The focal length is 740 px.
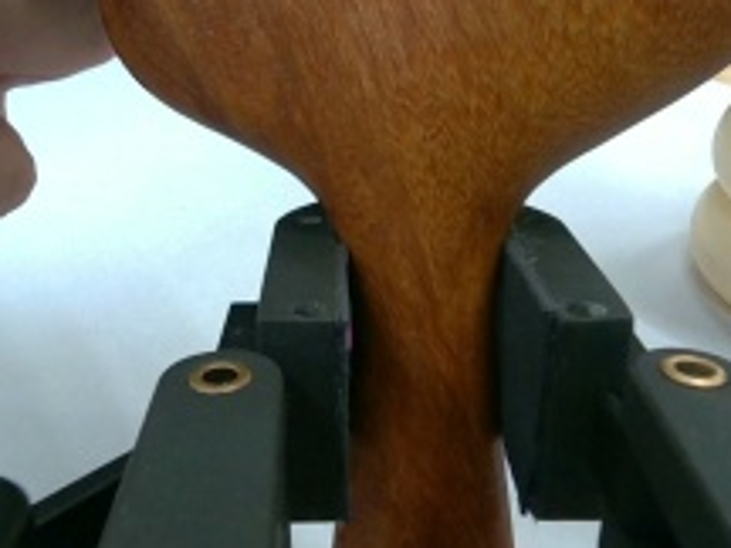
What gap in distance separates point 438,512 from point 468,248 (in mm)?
33

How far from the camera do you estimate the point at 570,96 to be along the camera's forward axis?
0.090 metres

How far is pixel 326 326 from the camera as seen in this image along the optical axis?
3.00 inches

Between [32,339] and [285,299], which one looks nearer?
[285,299]

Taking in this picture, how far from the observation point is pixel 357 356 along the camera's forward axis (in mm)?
94

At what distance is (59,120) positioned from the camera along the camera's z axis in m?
0.396

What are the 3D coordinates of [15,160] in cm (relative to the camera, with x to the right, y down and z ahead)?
(-6.5, -2.1, 13.7)

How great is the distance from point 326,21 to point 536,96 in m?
0.027

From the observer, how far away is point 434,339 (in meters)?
0.091

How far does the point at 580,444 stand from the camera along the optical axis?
0.080 metres

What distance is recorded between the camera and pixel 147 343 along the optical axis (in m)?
0.246

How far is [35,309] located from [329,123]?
207 millimetres

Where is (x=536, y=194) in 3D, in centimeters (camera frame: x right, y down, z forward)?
(7.6, -3.5, 32.7)

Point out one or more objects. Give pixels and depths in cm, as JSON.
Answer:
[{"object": "brush", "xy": [431, 76], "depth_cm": 8.8}, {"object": "wooden hairbrush", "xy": [441, 214], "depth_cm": 9.1}]

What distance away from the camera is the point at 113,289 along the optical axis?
27.1cm

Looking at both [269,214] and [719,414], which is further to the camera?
[269,214]

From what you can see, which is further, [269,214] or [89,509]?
[269,214]

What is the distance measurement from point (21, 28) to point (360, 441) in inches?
3.42
